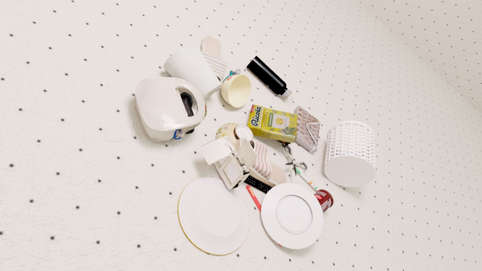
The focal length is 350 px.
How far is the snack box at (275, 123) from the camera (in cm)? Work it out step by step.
Edge pixels: (248, 118), (297, 129)
Actual size ≈ 18.1 cm
Size in pixels = √((297 - 248)² + (129 - 118)²) = 50 px
Distance from the camera = focal length × actual size / size in pixels = 350 × 18.1 / 50 = 126.7 cm
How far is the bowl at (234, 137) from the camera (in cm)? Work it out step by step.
Edge pixels: (220, 126), (253, 143)
Actual size ≈ 12.4 cm
Size in pixels = √((253 - 220)² + (143 - 126)²) = 37 px
Distance from the camera = focal length × actual size / size in pixels = 350 × 12.4 / 37 = 117.3 cm
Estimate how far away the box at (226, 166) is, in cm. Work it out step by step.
Edge pixels: (211, 141), (243, 181)
Actual size ≈ 14.8 cm
Size in pixels = √((243 - 211)² + (181 - 141)²) = 51 px
Distance from the camera = focal length × actual size / size in pixels = 350 × 14.8 / 51 = 101.6 cm
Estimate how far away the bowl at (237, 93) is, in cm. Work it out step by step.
Edge pixels: (235, 74), (235, 108)
Actual size ≈ 12.0 cm
Size in pixels = 108 - 74 = 34 px
Distance from the camera = focal length × actual size / size in pixels = 350 × 12.0 / 34 = 123.5 cm
